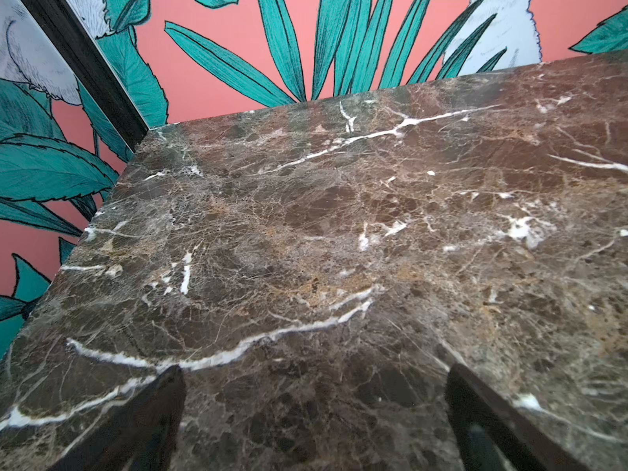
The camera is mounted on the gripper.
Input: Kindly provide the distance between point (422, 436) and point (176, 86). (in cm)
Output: 45.6
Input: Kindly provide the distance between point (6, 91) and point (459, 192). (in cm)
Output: 44.0
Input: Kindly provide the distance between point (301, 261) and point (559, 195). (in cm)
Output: 21.1
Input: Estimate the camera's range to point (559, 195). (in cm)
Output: 20.6
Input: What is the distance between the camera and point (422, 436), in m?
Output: 0.135
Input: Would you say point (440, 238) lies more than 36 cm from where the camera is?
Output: No
